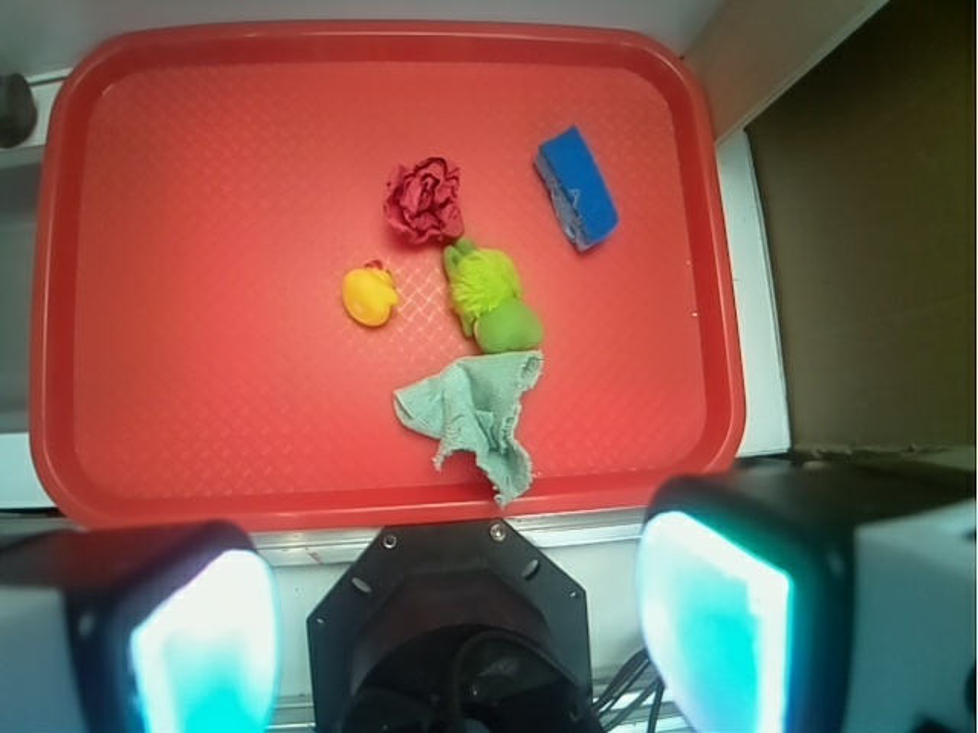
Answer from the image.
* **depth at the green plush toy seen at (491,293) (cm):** 28
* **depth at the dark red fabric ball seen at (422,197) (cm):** 26
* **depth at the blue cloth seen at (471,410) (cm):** 27
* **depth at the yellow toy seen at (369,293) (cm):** 27
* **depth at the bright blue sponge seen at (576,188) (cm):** 29
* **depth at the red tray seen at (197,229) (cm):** 29
